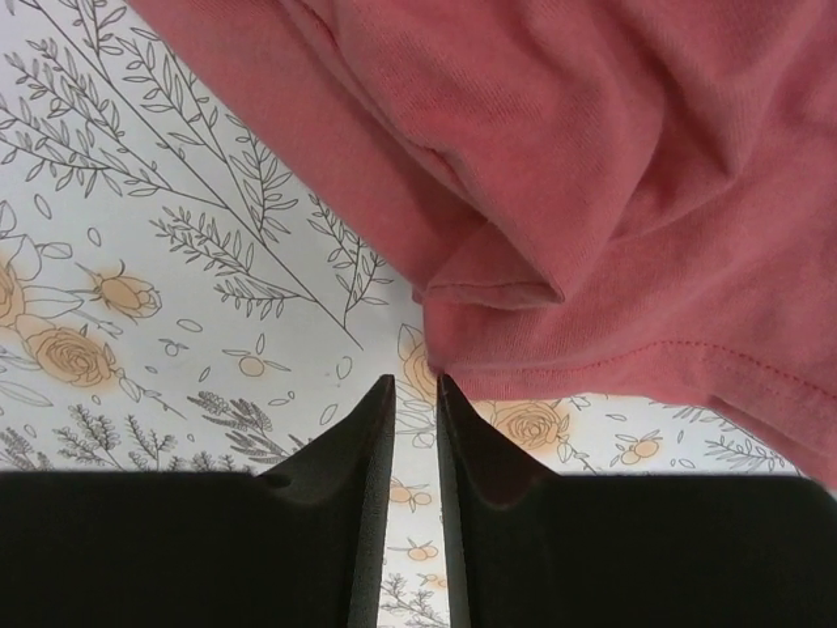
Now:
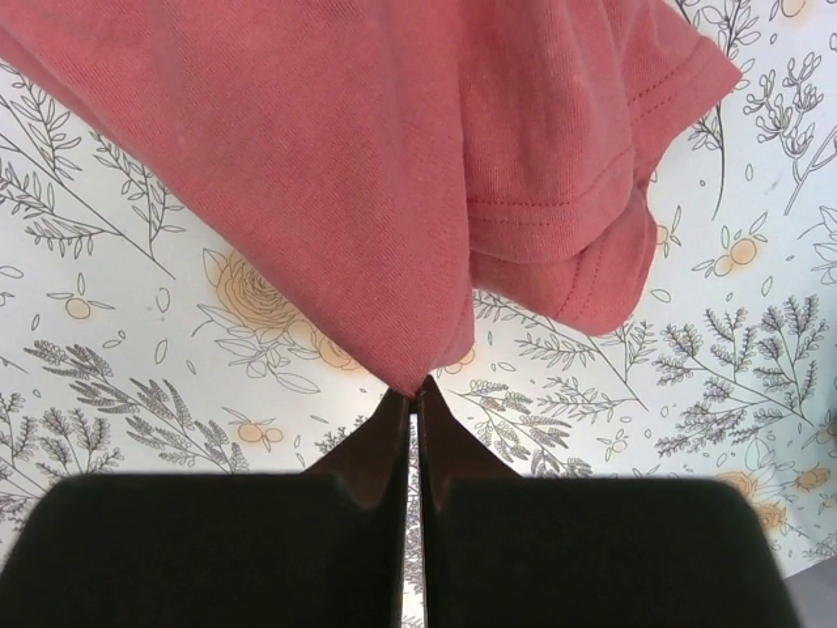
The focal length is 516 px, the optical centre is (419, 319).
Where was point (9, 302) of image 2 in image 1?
[182, 354]
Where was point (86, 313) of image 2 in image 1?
[260, 371]
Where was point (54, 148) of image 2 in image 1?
[265, 208]
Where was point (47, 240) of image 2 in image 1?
[235, 298]
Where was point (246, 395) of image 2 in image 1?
[405, 462]
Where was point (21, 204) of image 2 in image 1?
[216, 261]
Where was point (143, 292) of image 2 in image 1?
[324, 358]
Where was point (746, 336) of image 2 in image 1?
out of view
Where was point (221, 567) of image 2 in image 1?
on the gripper
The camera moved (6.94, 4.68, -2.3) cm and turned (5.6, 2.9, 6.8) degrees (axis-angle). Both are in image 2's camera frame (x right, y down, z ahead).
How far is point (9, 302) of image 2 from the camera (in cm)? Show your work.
Match in image 1: (182, 354)
Lens distortion: small
Without the rotation = (182, 354) rotated by (-5.6, -2.9, -6.8) degrees = (155, 437)
Parallax in x = 155 - 9 = 146 px
Pixels from centre = 155 - 419 = -264 px
Depth = (focal length * move right - pixels from centre * move ahead) / parallax = (516 * 6.94 - (-264) * (-2.3)) / 146 = (3581.04 - 607.2) / 146 = 2973.84 / 146 = 20.4 cm
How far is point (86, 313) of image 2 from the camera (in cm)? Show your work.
Match in image 1: (260, 371)
Lens distortion: small
Without the rotation = (260, 371) rotated by (-5.6, -2.9, -6.8) degrees = (239, 445)
Parallax in x = 239 - 86 = 153 px
Pixels from centre = 239 - 419 = -180 px
Depth = (focal length * move right - pixels from centre * move ahead) / parallax = (516 * 6.94 - (-180) * (-2.3)) / 153 = (3581.04 - 414) / 153 = 3167.04 / 153 = 20.7 cm
